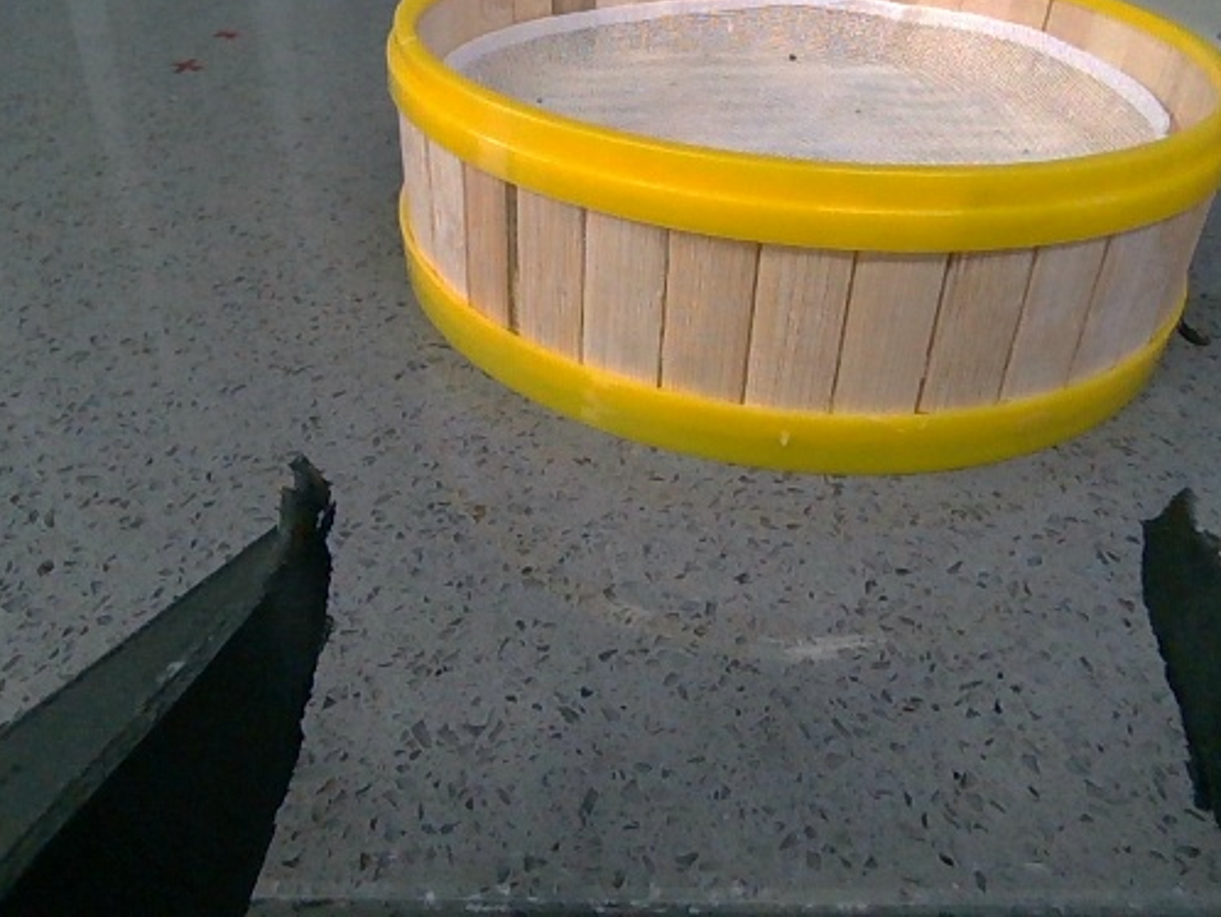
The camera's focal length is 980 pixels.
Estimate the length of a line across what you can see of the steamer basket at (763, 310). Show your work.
True size ≈ 17.5 cm
Opposite edges: (406, 165), (1195, 241)
Size in the image = sqrt((1195 - 406)^2 + (241 - 165)^2) = 793 px
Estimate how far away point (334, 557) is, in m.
0.177
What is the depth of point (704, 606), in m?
0.172
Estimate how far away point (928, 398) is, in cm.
19.4
